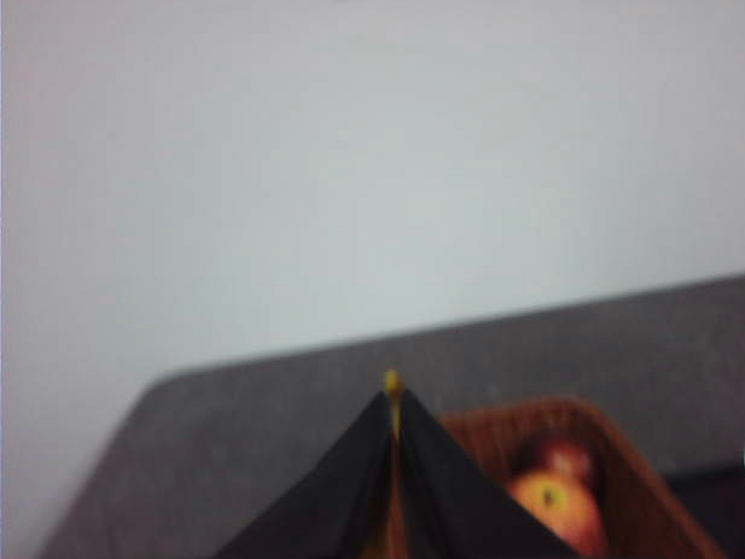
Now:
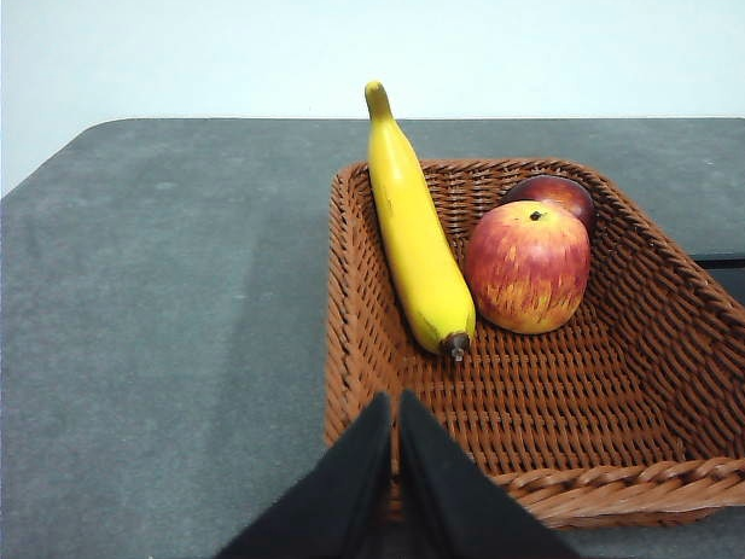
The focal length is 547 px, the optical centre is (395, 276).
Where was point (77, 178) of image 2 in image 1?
[144, 456]
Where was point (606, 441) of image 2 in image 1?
out of view
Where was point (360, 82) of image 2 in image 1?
[377, 306]
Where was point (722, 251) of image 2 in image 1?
[732, 457]
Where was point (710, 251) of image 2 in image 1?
[717, 457]
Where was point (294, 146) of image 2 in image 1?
[327, 382]
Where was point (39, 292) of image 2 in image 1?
out of view
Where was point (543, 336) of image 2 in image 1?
out of view
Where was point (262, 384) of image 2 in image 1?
out of view
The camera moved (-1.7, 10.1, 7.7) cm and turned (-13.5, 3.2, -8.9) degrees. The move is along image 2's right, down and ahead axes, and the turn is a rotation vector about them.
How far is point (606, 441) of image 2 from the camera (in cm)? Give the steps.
Match in image 1: out of view, so can't triangulate
Depth ≈ 25.9 cm
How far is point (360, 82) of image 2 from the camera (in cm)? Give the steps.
Match in image 1: (377, 306)
Lens distortion: small
Corrected for the turn = (377, 306) rotated by (13.5, -3.2, 8.9) degrees = (351, 171)
Shift in y = 171 - 82 = 89 px
Pixels from centre = 171 - 276 = -105 px
Depth = (focal length × move down - pixels from centre × move ahead) / shift = (547 × 10.1 - (-105) × 7.7) / 89 = (5524.7 - (-808.5)) / 89 = 6333.2 / 89 = 71.2 cm
